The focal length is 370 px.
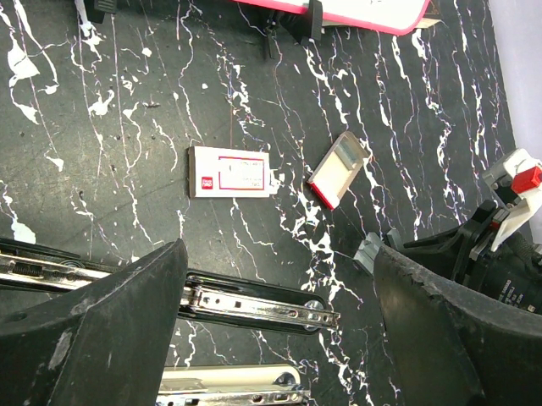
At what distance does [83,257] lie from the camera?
0.802ft

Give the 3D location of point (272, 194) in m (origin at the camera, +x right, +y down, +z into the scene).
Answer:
(0.001, -0.007, 0.332)

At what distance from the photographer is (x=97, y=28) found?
0.254 m

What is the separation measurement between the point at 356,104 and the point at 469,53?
0.939 ft

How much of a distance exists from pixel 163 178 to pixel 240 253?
0.089 meters

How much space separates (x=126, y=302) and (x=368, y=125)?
1.204 feet

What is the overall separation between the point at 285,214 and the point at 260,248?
41mm

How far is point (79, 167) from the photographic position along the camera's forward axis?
0.245 meters

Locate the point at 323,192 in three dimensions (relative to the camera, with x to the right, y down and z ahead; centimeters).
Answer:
(5.2, -1.0, 35.5)

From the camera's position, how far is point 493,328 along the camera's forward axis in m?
0.064

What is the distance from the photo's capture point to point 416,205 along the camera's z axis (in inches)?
18.09

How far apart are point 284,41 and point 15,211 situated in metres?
0.259

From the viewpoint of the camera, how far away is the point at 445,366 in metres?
0.082

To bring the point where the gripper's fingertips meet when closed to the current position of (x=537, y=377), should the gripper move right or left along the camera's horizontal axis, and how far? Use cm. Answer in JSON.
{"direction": "right", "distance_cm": 3.7}

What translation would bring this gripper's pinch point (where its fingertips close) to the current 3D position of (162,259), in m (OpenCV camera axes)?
(-0.039, 0.000, -0.025)

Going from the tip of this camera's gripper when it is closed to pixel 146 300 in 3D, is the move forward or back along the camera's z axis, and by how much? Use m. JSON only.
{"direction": "back", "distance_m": 0.040}

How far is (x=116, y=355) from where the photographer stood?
9.1 cm

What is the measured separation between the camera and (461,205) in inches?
20.67

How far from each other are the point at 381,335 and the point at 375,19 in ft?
1.093

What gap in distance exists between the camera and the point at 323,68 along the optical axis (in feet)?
1.228

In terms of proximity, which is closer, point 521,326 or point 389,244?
point 521,326

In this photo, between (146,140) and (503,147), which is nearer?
(146,140)

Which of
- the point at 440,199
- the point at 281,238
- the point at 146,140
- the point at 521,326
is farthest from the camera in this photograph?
the point at 440,199

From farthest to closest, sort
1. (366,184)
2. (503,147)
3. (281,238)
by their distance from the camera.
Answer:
(503,147) → (366,184) → (281,238)

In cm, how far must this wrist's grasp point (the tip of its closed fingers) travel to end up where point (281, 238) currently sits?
18.9

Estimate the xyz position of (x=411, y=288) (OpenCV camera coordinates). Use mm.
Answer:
(40, 24, 103)

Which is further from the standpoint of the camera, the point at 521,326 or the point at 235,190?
the point at 235,190
